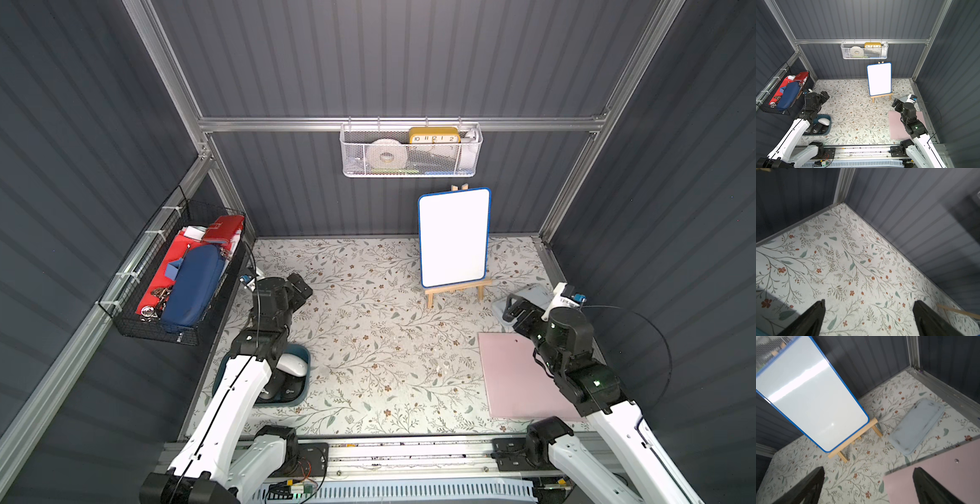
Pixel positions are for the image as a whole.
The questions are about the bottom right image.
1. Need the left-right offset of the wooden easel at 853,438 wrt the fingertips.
Left by 59 millimeters.
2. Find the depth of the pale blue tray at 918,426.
308 millimeters.
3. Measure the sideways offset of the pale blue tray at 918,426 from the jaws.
Right by 158 millimeters.
